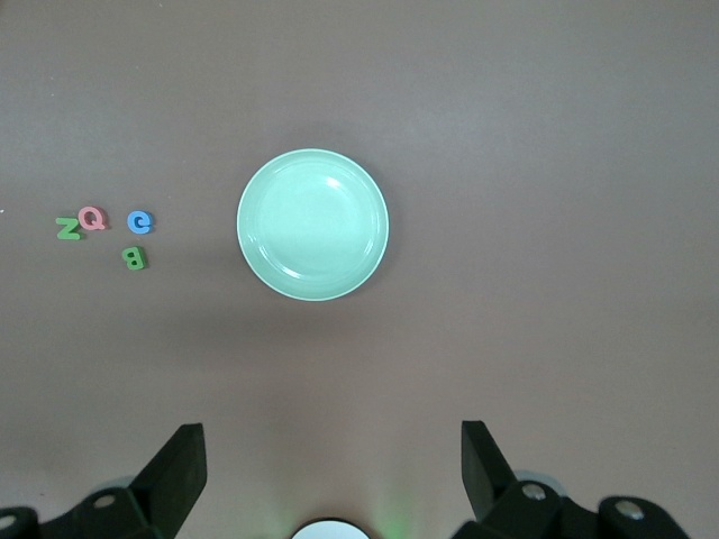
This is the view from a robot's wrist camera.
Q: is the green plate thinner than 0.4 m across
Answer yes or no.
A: Yes
